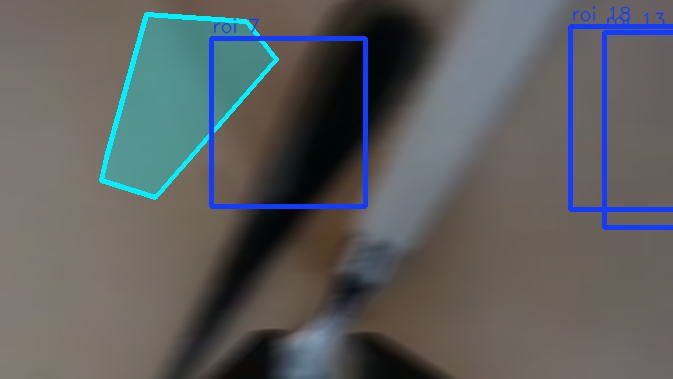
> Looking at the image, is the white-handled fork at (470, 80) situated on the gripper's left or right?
right
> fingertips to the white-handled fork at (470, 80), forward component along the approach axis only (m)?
0.017 metres
